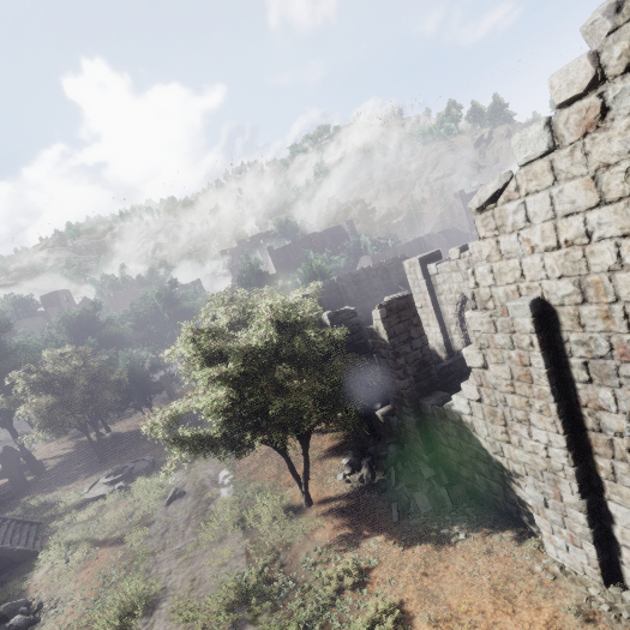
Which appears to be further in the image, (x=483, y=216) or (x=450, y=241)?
(x=450, y=241)

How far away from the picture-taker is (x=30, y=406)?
24971 mm

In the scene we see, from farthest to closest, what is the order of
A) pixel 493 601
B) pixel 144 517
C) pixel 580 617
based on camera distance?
pixel 144 517 > pixel 493 601 > pixel 580 617

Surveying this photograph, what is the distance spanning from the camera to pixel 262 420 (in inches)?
460

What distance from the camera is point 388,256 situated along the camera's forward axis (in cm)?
5834

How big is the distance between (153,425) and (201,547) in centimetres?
559

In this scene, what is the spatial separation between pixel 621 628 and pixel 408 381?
687cm

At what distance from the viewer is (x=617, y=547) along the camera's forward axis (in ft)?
23.1

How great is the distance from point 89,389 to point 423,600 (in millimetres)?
26534

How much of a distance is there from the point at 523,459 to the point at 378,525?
5.34 meters

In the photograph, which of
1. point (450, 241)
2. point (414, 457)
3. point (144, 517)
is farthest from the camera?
point (450, 241)

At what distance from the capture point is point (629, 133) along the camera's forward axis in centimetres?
475

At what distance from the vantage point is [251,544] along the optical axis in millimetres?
12584

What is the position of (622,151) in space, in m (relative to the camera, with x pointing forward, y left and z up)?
(4.88, -3.88, 2.05)

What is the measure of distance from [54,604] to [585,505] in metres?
17.1

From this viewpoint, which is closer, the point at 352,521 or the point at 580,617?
the point at 580,617

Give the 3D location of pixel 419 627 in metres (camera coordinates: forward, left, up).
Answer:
(7.79, -2.20, -6.57)

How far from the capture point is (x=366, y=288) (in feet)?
91.7

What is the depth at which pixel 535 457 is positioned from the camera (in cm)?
767

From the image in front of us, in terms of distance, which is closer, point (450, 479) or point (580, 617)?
point (580, 617)

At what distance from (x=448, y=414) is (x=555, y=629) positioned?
16.2 ft

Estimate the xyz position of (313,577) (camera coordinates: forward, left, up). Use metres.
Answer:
(10.19, 0.02, -7.18)

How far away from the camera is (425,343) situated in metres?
12.1
